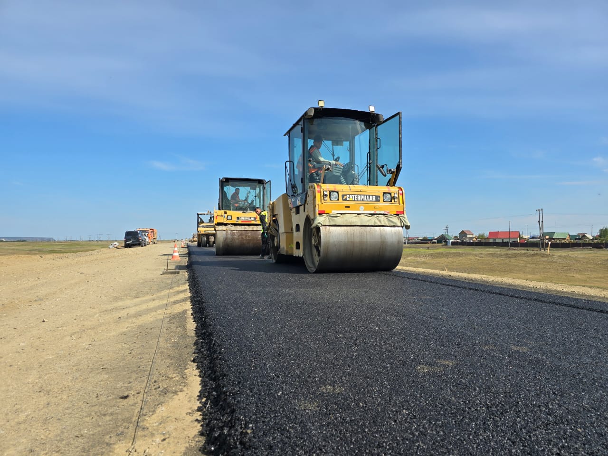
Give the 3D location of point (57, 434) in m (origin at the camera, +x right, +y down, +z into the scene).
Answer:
(-1.10, 0.92, 1.91)

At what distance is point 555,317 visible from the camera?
12.1 feet

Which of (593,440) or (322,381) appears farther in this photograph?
(322,381)

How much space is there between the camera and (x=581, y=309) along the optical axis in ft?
13.3

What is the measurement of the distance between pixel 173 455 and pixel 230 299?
3185 millimetres

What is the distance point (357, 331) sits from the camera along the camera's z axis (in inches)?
125

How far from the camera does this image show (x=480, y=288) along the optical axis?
5.44 m

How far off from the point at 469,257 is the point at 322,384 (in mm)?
24206

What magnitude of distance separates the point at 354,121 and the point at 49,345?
19.4 ft

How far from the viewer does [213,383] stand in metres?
2.35

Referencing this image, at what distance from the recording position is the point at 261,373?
7.59 feet

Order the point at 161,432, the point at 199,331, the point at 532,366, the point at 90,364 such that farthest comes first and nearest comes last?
1. the point at 199,331
2. the point at 90,364
3. the point at 532,366
4. the point at 161,432

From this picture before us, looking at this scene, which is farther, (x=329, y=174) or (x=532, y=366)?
(x=329, y=174)

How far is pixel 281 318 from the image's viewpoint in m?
3.68

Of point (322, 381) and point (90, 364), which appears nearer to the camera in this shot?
point (322, 381)

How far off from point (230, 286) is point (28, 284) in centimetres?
505

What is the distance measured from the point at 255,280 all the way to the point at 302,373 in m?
4.18

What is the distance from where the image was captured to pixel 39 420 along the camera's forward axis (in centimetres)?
206

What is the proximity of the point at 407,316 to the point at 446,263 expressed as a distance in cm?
1774

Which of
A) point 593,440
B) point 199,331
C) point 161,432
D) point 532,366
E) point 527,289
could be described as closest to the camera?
point 593,440

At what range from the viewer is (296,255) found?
824 cm

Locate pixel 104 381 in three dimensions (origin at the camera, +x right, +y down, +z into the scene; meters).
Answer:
(-1.20, 0.93, 2.59)

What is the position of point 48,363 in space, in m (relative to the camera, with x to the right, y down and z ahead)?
(-1.78, 0.94, 2.99)
